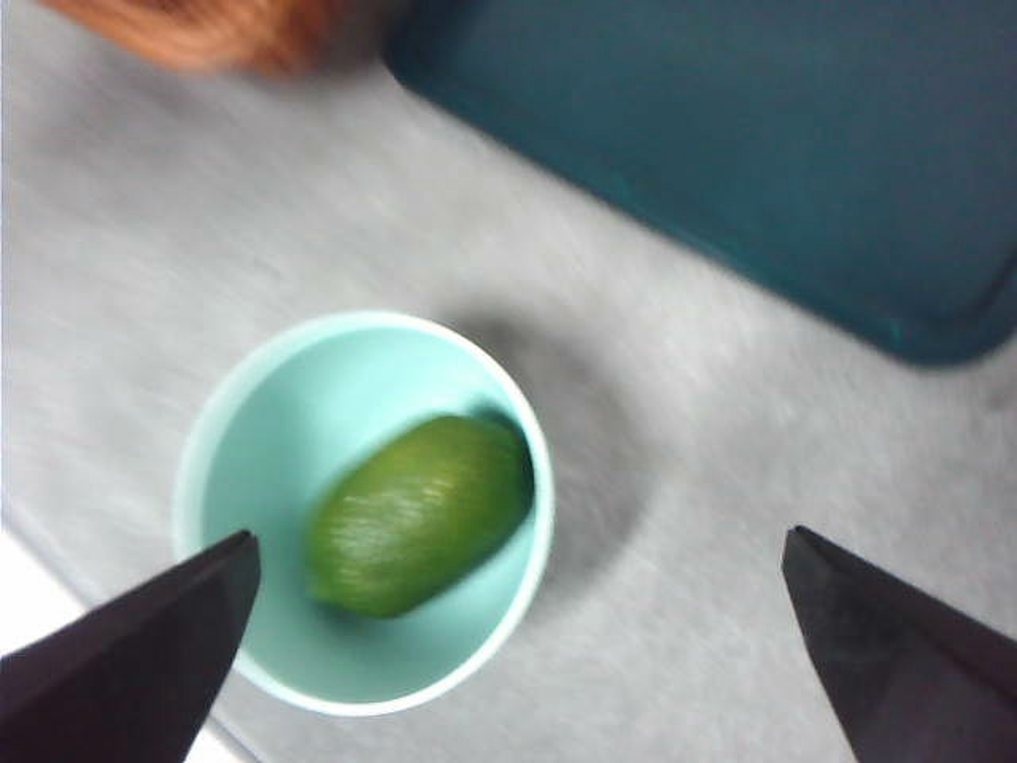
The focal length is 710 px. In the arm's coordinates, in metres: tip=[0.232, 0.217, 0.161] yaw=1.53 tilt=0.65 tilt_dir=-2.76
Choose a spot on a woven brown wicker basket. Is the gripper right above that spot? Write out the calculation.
Woven brown wicker basket: pixel (193, 35)
Going straight down, the gripper lands at: (634, 544)
Error right in the picture ≈ -0.149 m
Error up in the picture ≈ 0.181 m
Picture right, in the arm's axes = (cos(yaw), sin(yaw)) = (cos(1.53), sin(1.53)) = (0.041, 0.999)
Picture up, in the arm's axes = (-sin(yaw), cos(yaw)) = (-0.999, 0.041)
Move = error right · picture right + error up · picture up = -0.149 · (0.041, 0.999) + 0.181 · (-0.999, 0.041) = (-0.187, -0.141) m
New position = tip + move = (0.232, 0.217) + (-0.187, -0.141) = (0.045, 0.076) m
Length of the move = √((-0.187)² + (-0.141)²) = 0.234 m
Lined up (within 0.02 m)? 0.234 ≥ 0.02, so no
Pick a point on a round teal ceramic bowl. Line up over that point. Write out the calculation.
Round teal ceramic bowl: pixel (347, 380)
Going straight down, the gripper lands at: (634, 544)
Error right in the picture ≈ -0.098 m
Error up in the picture ≈ 0.057 m
Picture right, in the arm's axes = (cos(yaw), sin(yaw)) = (cos(1.53), sin(1.53)) = (0.041, 0.999)
Picture up, in the arm's axes = (-sin(yaw), cos(yaw)) = (-0.999, 0.041)
Move = error right · picture right + error up · picture up = -0.098 · (0.041, 0.999) + 0.057 · (-0.999, 0.041) = (-0.061, -0.096) m
New position = tip + move = (0.232, 0.217) + (-0.061, -0.096) = (0.171, 0.121) m
Length of the move = √((-0.061)² + (-0.096)²) = 0.114 m
Already lined up (within 0.02 m)? 0.114 ≥ 0.02, so no
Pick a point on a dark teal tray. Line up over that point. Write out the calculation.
Dark teal tray: pixel (823, 143)
Going straight down, the gripper lands at: (634, 544)
Error right in the picture ≈ 0.071 m
Error up in the picture ≈ 0.143 m
Picture right, in the arm's axes = (cos(yaw), sin(yaw)) = (cos(1.53), sin(1.53)) = (0.041, 0.999)
Picture up, in the arm's axes = (-sin(yaw), cos(yaw)) = (-0.999, 0.041)
Move = error right · picture right + error up · picture up = 0.071 · (0.041, 0.999) + 0.143 · (-0.999, 0.041) = (-0.140, 0.077) m
New position = tip + move = (0.232, 0.217) + (-0.140, 0.077) = (0.092, 0.294) m
Length of the move = √((-0.140)² + 0.077²) = 0.160 m
Already lined up (within 0.02 m)? 0.160 ≥ 0.02, so no
